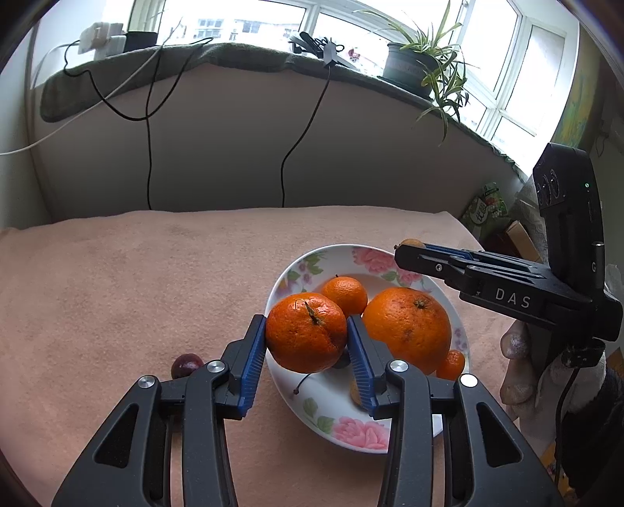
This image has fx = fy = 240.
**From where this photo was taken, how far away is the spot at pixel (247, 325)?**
Roughly 178 mm.

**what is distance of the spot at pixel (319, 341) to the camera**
Roughly 100 mm.

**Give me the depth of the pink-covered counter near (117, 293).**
Roughly 157 mm.

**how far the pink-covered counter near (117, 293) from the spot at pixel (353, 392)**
Roughly 204 mm.

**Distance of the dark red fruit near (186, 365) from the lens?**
Roughly 127 mm.

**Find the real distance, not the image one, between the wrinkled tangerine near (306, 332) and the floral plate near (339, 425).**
Roughly 73 mm.

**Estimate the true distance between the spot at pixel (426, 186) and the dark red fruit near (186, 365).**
Roughly 636 mm.

